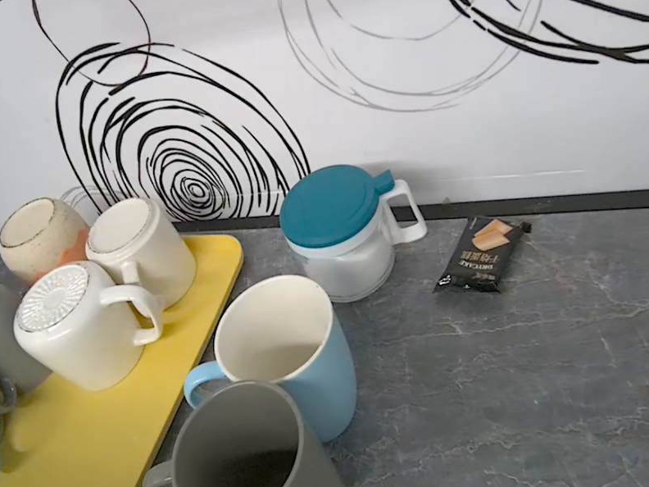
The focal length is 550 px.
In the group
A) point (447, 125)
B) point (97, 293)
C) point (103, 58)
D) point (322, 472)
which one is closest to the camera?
point (322, 472)

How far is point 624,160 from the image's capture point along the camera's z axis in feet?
1.571

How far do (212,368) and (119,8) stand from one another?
0.340 metres

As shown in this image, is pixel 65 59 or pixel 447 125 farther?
pixel 65 59

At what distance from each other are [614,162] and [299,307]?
0.302m

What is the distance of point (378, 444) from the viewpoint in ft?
1.280

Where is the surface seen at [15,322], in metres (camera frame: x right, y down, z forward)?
(-0.278, 0.067, 0.472)

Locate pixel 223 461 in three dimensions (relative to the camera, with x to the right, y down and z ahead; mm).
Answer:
(-65, 129, 333)

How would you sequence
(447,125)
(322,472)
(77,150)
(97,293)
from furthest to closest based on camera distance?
(77,150) > (447,125) > (97,293) > (322,472)

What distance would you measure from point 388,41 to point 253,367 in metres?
0.271

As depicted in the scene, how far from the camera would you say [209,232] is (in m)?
0.620

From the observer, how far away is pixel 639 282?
41.4 centimetres

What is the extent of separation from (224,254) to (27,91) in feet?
0.959

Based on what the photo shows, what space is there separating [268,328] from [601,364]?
229 mm

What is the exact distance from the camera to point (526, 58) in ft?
1.464

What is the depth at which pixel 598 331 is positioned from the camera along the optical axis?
398 mm

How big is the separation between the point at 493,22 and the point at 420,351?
239 mm

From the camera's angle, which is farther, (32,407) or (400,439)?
(32,407)

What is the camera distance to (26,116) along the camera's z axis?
64.4 centimetres

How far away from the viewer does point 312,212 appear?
1.487 ft

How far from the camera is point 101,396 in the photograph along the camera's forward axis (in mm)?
498

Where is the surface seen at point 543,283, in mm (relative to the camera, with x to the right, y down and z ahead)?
(169, 31, 438)

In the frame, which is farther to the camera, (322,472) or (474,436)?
(474,436)
